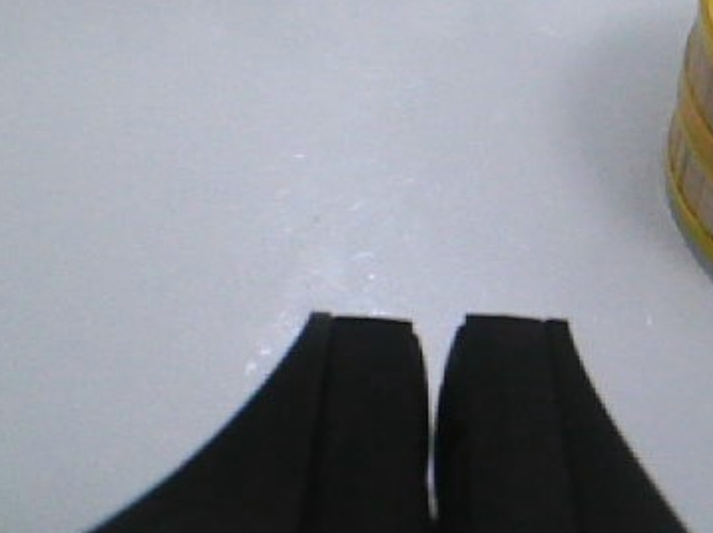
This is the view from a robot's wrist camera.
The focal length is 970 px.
Range to the point at (98, 30) in mm? Number only. Answer: 681
Give me the range from the camera to the point at (592, 46). (Unit: mm) Number only. Answer: 622
What is the true 3D distance from the point at (249, 243) to the point at (592, 46) in mm? Number only. Answer: 260
How far does the camera sit from the point at (206, 197) in mm? Number only. Answer: 577
Distance from the point at (658, 528) to the point at (206, 197) in mm? Number only. Answer: 511
What's the depth of the point at (249, 243) in this frame in mm? Number only. Answer: 553
